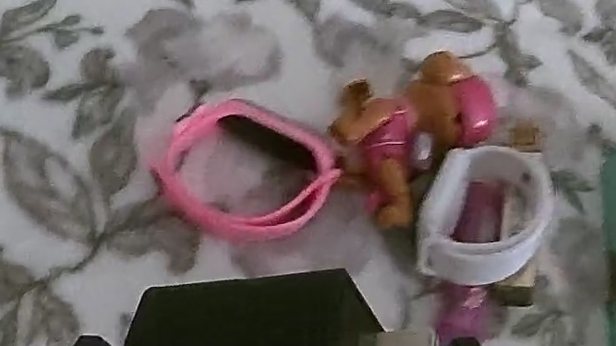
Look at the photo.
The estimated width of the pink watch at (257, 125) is 6.1 cm.
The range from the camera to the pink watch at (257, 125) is 21.7 cm.
